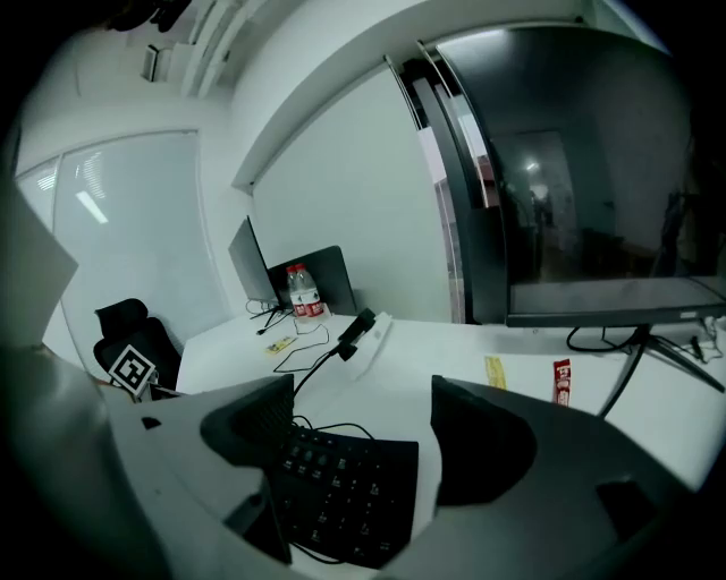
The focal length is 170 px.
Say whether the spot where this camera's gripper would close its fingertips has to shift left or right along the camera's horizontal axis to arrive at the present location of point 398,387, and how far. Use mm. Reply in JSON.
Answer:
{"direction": "right", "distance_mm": 65}

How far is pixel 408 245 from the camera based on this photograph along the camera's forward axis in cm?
57.3

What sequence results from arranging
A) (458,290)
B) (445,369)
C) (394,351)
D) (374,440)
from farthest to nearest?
1. (458,290)
2. (394,351)
3. (445,369)
4. (374,440)

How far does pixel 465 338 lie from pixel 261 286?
76.2cm

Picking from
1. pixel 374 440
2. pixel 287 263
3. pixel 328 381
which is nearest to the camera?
pixel 374 440

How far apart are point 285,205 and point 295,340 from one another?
81.6cm

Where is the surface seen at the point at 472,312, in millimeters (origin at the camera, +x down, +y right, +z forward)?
(75, 421, 586)

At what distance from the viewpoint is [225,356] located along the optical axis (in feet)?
1.605

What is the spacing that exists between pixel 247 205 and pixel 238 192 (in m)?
0.136

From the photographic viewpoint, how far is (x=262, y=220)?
1.112 meters

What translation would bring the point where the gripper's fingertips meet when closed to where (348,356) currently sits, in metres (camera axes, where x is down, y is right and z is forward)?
(0.060, -0.016, 0.186)

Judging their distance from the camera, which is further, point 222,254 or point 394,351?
point 222,254

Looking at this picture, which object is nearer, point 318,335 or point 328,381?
point 328,381

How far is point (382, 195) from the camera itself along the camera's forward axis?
0.564 m

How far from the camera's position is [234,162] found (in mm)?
902

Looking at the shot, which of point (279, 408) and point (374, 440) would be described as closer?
point (279, 408)

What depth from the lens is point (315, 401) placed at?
25.6 cm

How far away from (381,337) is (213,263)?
1.267 meters

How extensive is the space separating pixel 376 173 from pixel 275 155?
782mm

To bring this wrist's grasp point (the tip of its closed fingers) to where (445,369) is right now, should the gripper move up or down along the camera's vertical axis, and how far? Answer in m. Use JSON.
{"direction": "down", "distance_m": 0.076}

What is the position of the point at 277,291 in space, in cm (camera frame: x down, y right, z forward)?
(-0.3, -32.0, 61.1)

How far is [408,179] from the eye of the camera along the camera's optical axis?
49.6 cm

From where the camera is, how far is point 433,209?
488 millimetres

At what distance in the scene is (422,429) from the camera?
0.559 feet

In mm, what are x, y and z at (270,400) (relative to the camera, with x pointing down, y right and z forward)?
(47, -39, 62)

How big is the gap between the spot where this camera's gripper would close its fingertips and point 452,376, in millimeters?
214

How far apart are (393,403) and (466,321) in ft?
1.747
